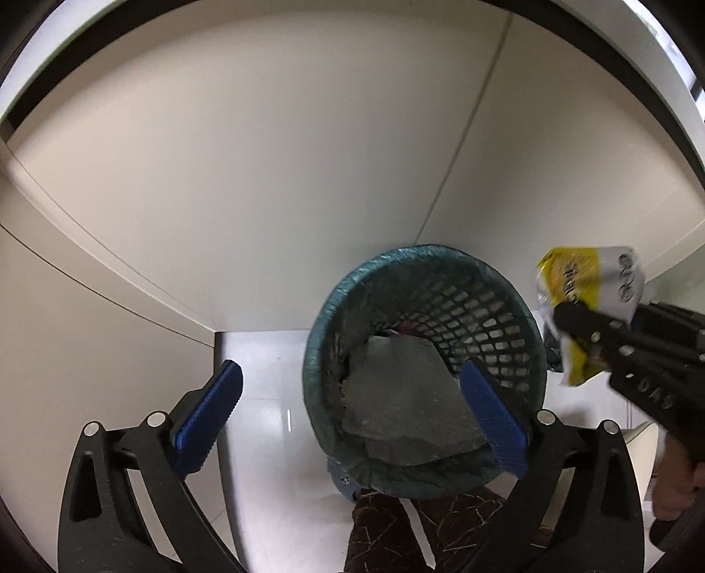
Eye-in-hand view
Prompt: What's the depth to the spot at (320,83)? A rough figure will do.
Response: Maybe 4 inches.

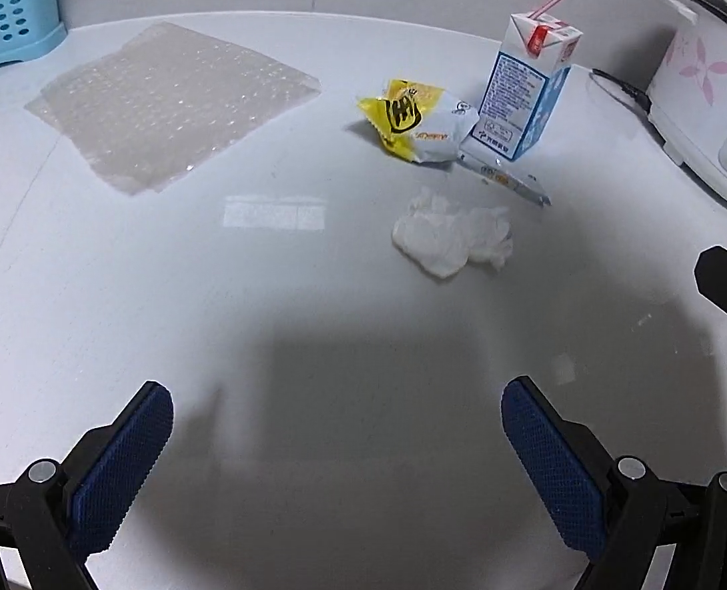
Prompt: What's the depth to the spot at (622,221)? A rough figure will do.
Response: Maybe 11 inches.

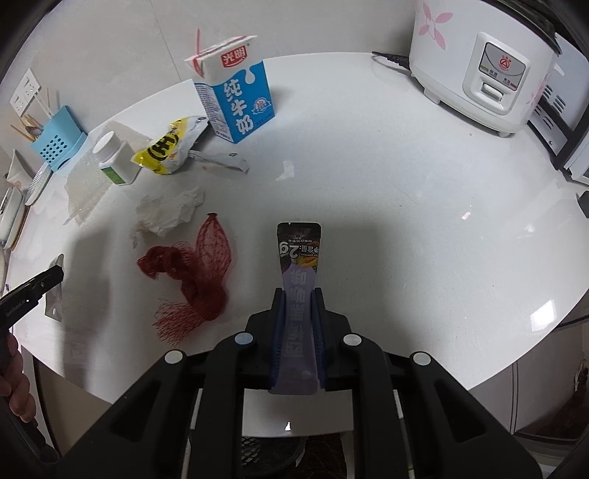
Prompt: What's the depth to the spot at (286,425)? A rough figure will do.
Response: Maybe 5 inches.

